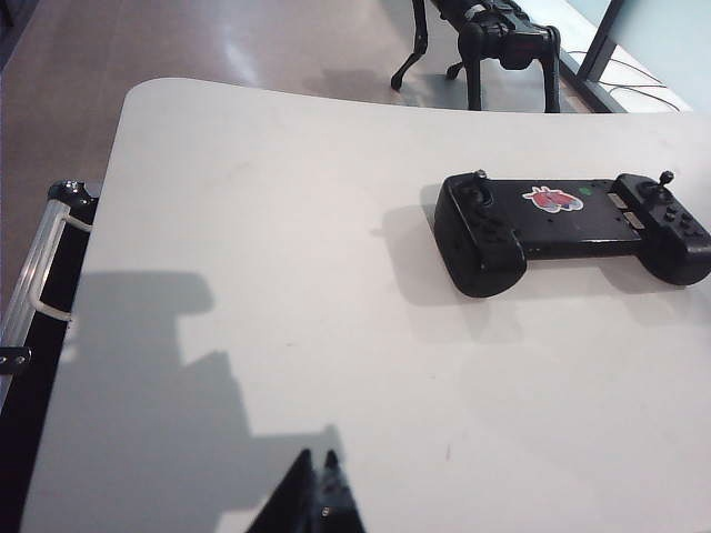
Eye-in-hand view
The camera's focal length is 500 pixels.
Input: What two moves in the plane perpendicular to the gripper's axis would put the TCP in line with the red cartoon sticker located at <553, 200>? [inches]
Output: 6.4 inches to the right, then 2.9 inches down
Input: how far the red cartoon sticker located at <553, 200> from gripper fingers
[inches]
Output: 14.8 inches
